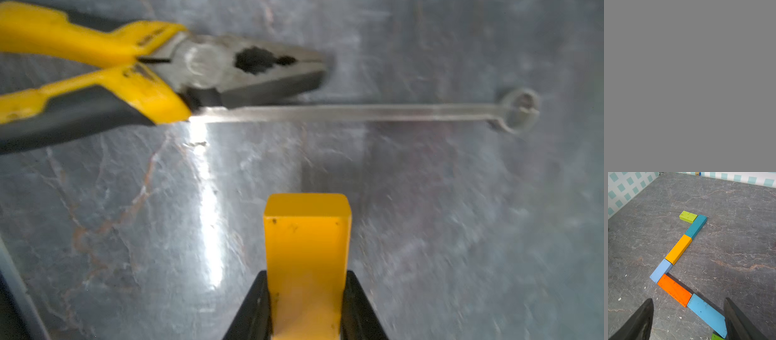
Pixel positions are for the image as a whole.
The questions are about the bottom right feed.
The remaining forward travel before the fingers are even with the light blue block at (706, 314) is 70 mm.
According to the wrist camera, the light blue block at (706, 314) sits relative to the claw's center line at 119 mm down.
Relative to the jaws, the side-to-side position of the light blue block at (706, 314) is 35 mm to the right.
